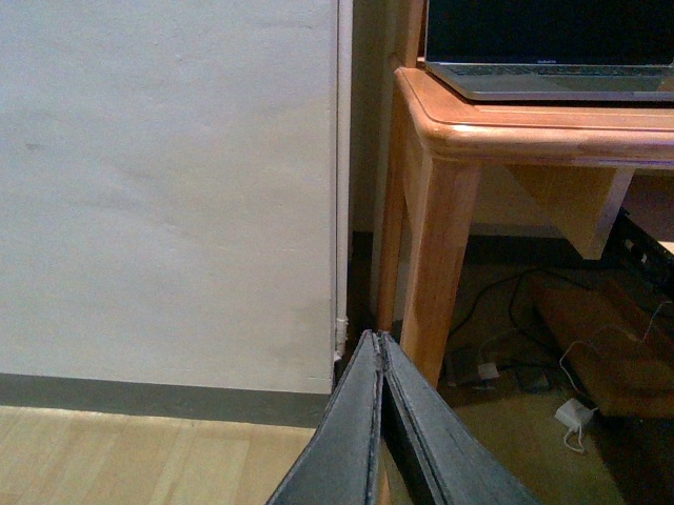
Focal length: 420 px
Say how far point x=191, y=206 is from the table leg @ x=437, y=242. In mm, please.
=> 451
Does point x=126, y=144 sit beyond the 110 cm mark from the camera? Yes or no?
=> No.
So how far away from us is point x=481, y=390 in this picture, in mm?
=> 1002
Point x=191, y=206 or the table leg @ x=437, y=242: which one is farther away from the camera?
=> point x=191, y=206
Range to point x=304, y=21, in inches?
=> 21.1
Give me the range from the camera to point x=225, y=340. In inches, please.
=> 32.1
